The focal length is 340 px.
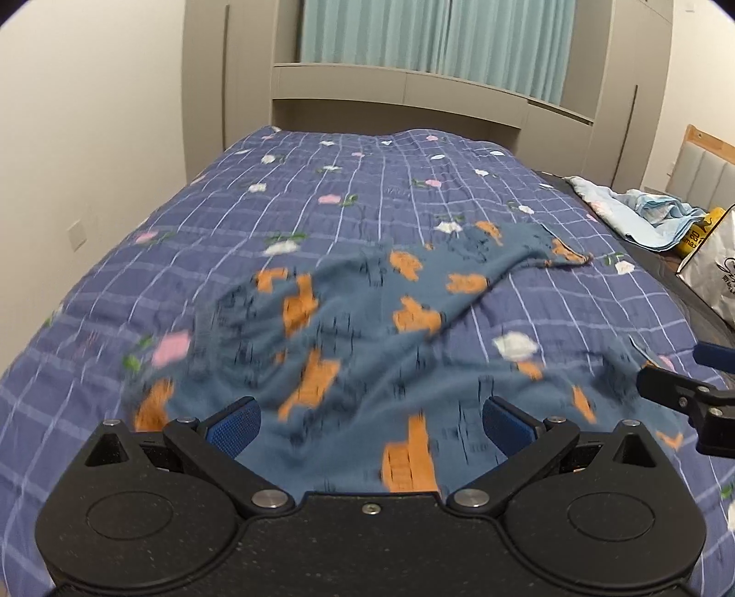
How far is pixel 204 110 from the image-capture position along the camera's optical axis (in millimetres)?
1425

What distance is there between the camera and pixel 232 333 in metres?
0.28

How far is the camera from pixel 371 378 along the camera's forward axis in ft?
0.88

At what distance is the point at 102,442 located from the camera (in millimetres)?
69

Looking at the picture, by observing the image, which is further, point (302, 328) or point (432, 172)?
point (432, 172)

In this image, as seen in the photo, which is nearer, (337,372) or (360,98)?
(337,372)

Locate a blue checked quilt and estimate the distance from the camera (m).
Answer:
[320, 193], 0.620 m

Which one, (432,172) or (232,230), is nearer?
(232,230)

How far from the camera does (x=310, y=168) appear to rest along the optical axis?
2.458 ft

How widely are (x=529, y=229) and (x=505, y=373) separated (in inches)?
15.21

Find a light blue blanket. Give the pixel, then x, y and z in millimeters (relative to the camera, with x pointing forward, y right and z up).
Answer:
(644,211), at (880, 959, 372)

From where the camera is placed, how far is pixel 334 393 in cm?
24.9

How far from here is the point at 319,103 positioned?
1.57 metres

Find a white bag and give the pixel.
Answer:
(712,271)

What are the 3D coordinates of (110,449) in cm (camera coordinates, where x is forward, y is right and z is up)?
(7.1, -7.4, -3.8)

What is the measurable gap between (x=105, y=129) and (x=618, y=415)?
5.474ft

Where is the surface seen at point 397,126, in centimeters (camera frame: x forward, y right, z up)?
(163.2, 14.1, 102.2)

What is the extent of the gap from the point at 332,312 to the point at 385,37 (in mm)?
2079

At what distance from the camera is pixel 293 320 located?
29.7 centimetres

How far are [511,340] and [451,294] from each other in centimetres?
8.7
